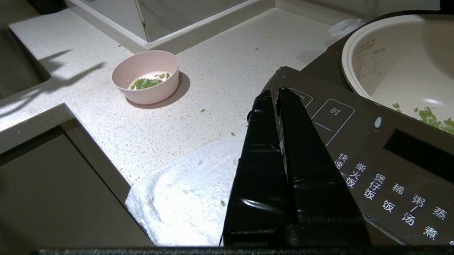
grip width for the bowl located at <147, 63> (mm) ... 119
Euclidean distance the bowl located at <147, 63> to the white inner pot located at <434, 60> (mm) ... 485
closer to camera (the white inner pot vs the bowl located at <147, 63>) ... white inner pot
